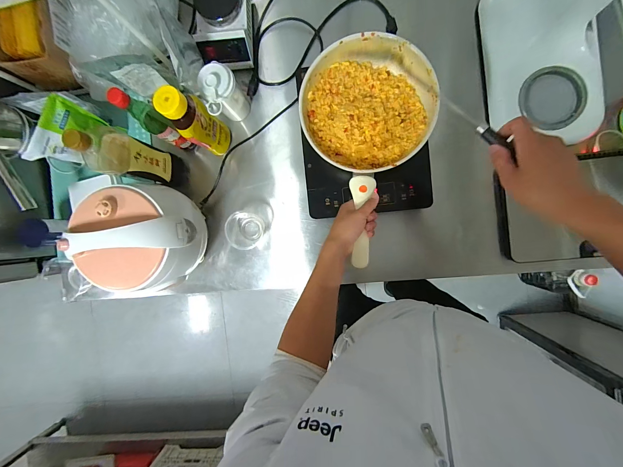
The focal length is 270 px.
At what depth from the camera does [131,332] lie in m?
1.74

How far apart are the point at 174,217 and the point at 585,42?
929 mm

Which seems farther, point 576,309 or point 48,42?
point 576,309

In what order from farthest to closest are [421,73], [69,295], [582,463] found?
[69,295]
[421,73]
[582,463]

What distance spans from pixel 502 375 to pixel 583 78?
0.69 metres

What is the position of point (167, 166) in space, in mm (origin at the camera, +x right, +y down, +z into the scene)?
(-346, -161, 659)

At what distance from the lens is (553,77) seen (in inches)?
23.15

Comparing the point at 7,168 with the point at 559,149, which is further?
the point at 7,168

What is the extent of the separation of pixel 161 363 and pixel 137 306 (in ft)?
1.49

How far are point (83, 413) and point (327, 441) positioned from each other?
7.644ft

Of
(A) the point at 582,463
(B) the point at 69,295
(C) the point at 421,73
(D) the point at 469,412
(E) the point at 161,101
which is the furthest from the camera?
(B) the point at 69,295

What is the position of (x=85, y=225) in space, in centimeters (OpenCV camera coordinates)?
(-42.1, -1.4, 50.8)

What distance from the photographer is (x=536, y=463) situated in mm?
180

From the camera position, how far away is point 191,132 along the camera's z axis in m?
0.55

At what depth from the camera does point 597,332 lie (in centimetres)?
120.9

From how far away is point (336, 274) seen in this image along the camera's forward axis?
18.77 inches

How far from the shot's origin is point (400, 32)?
33.08 inches

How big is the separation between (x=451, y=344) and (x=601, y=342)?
143.0 cm

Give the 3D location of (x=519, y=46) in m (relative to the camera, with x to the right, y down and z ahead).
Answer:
(0.439, -0.394, 0.577)

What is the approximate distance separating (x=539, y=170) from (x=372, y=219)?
0.25 m

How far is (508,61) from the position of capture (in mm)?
598

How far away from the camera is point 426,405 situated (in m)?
0.26

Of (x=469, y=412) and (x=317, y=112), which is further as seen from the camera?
(x=317, y=112)
